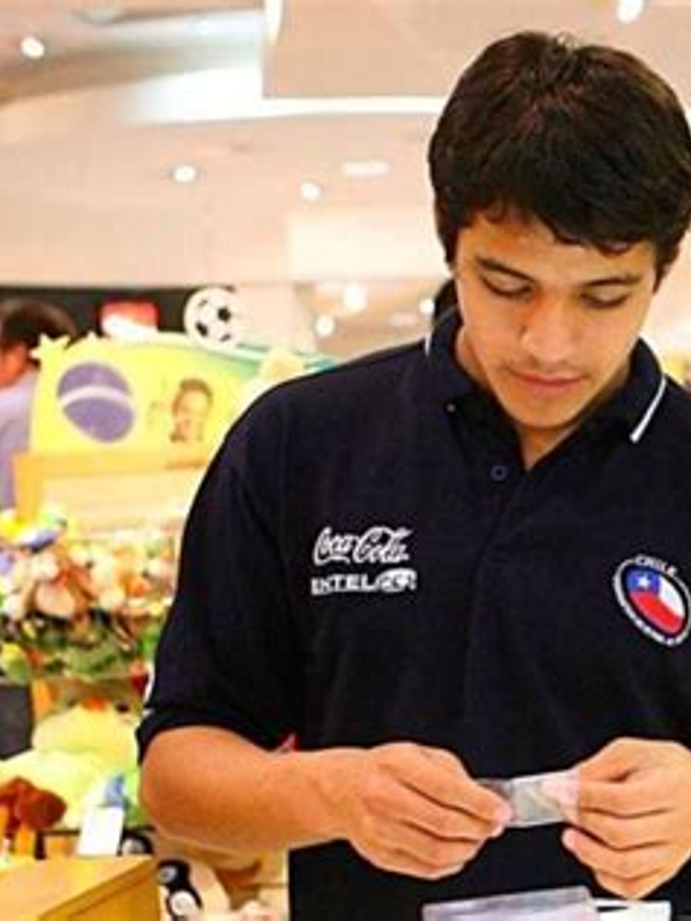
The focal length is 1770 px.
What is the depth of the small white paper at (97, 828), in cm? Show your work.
Edges: (100, 806), (100, 857)
Real size ~ 5.5 cm
Apparent size = 857 - 806 = 51 px
Distance = focal length * real size / apparent size = 1770 * 5.5 / 51 = 190.9 cm
